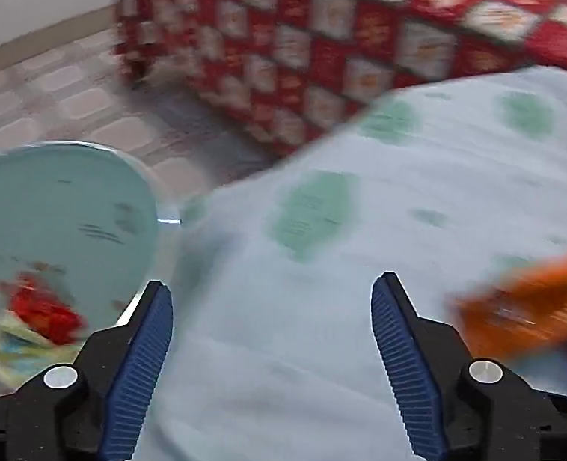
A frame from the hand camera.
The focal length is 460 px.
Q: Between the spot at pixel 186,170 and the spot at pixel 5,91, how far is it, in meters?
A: ~1.029 meters.
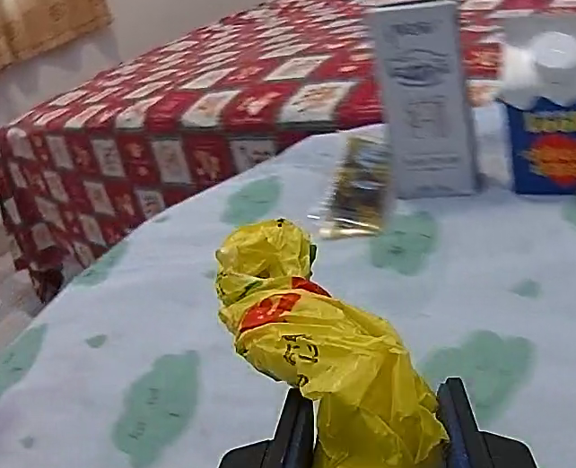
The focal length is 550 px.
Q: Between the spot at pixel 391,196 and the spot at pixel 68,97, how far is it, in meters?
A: ~1.230 meters.
